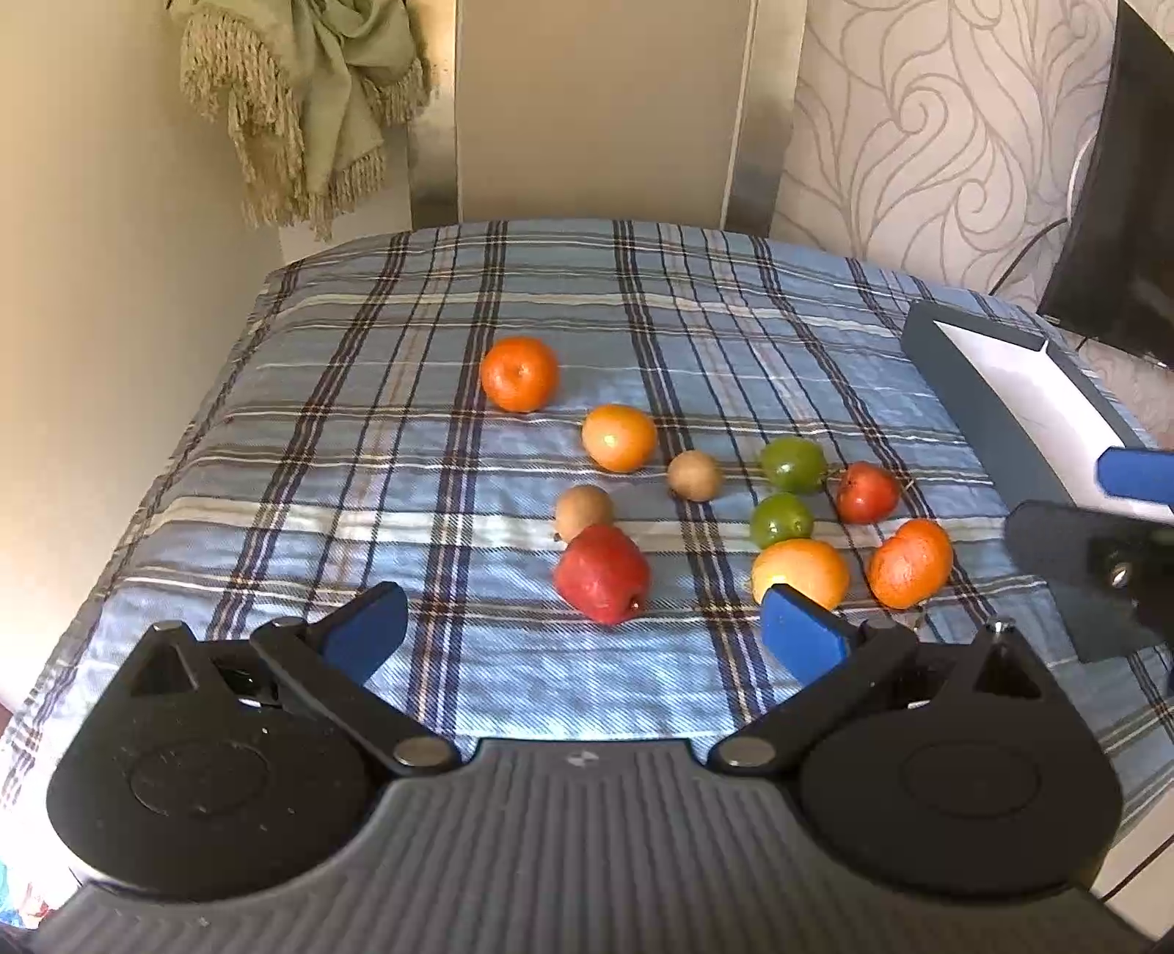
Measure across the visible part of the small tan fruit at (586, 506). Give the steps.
Actual span ≈ 2.4 cm
Opposite edges: (554, 521), (609, 497)
Span in pixels = √((609 - 554)² + (521 - 497)²) = 60 px
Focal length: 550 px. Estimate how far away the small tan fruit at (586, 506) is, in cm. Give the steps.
Distance = focal length × actual span / span in pixels = 550 × 2.4 / 60 = 22.0 cm
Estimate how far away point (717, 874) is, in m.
0.039
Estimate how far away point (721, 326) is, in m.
0.369
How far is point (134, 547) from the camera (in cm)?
20.8
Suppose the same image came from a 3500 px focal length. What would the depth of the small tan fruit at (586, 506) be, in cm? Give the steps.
Distance = focal length × actual span / span in pixels = 3500 × 2.4 / 60 = 140.0 cm
